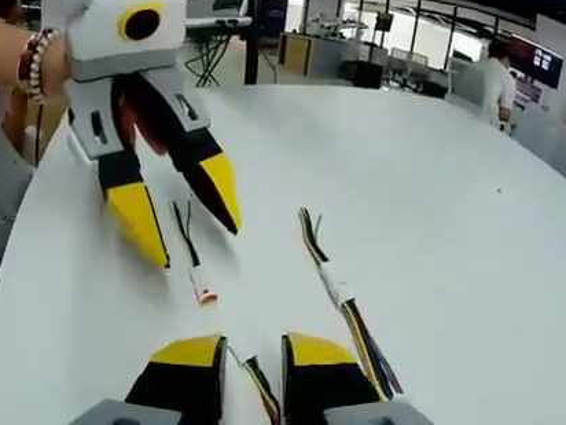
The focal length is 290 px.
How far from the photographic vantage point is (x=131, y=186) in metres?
0.139

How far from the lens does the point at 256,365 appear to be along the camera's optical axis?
0.445ft

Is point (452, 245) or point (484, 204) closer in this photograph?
point (452, 245)

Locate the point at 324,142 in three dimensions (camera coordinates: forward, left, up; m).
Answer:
(0.380, -0.057, 0.093)

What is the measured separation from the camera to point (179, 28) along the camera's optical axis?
0.151 m

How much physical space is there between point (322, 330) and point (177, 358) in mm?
95

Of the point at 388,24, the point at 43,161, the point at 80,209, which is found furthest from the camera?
the point at 388,24

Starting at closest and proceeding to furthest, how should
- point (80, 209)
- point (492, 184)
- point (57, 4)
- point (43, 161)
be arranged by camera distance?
point (57, 4)
point (80, 209)
point (43, 161)
point (492, 184)

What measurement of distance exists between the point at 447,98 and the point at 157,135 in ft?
8.252

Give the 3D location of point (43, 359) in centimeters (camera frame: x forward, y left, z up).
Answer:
(10.4, 12.9, -8.4)

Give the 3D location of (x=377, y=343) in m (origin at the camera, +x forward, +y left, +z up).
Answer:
(0.155, -0.058, -0.077)

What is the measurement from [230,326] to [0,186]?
0.265 m

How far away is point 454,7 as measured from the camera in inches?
150.44

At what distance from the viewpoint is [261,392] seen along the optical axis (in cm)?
12.4

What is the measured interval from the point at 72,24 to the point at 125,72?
0.053m

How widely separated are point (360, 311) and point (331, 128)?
0.322 m

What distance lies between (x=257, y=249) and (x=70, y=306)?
0.439ft

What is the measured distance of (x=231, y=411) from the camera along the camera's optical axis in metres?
0.113

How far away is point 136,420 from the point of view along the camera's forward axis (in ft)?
0.169

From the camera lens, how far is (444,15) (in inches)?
159.69

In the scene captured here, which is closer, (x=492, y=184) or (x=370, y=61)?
(x=492, y=184)

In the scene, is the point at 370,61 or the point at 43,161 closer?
the point at 43,161

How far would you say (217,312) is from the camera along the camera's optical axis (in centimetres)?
15.8
